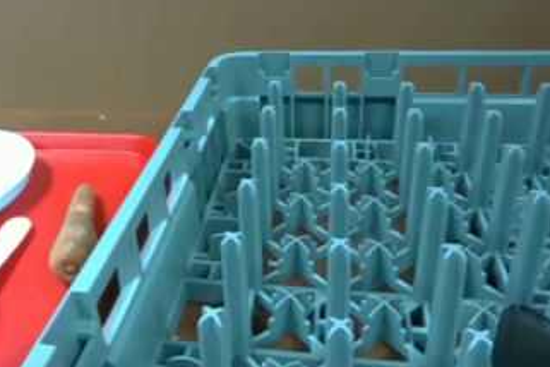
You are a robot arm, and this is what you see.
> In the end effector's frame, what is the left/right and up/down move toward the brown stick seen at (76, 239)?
left: 10.7cm; down: 15.7cm
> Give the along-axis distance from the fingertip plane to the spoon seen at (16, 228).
roughly 29.2cm
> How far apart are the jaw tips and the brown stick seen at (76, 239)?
roughly 30.8cm
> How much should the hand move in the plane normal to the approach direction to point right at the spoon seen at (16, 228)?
left: 17.0cm; down: 18.3cm
